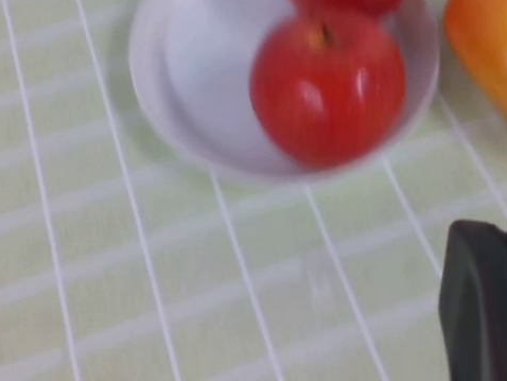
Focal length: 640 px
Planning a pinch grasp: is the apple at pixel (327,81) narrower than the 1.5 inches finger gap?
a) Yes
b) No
b)
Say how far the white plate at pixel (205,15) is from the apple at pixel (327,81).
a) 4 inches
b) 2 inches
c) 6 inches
c)
